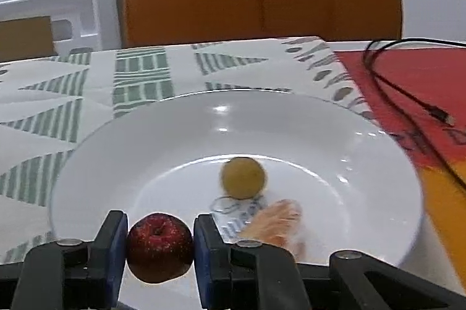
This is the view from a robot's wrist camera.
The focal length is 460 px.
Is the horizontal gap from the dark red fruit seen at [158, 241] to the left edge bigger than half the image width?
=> no
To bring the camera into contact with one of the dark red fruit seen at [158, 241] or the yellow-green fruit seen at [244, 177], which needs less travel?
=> the dark red fruit
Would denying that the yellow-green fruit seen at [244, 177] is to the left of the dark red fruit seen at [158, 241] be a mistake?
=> no
